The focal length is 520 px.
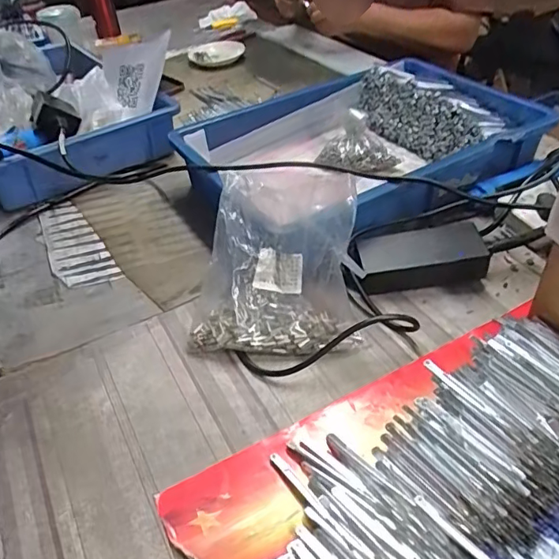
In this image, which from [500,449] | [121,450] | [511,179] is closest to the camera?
[500,449]

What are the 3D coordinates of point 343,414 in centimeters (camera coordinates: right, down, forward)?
(5.4, 11.4, 43.9)

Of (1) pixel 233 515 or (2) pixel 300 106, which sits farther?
(2) pixel 300 106

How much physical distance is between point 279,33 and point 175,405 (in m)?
0.98

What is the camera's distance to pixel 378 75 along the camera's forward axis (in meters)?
0.77

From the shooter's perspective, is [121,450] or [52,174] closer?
[121,450]

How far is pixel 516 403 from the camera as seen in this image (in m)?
0.40

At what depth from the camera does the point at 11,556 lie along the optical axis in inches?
14.40

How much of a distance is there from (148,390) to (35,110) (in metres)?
0.51

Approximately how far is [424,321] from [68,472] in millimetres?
345

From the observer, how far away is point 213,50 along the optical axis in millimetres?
1078

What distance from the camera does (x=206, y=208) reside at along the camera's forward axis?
646 mm

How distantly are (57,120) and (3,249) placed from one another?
8.36 inches

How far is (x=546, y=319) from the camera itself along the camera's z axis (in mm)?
480

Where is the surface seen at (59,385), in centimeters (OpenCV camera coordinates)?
(-20.0, 9.6, 47.2)

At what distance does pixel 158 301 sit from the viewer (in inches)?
21.74

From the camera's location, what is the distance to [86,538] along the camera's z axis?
0.37m

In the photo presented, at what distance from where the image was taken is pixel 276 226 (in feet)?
1.66

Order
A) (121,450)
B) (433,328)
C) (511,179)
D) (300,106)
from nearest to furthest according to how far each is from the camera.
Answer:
1. (121,450)
2. (433,328)
3. (511,179)
4. (300,106)

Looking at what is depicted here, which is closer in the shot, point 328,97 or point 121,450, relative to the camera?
point 121,450

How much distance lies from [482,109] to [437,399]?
0.46 metres

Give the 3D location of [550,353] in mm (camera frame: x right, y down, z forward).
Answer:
(229, 62, 438)

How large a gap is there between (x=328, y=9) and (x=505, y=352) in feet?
2.67
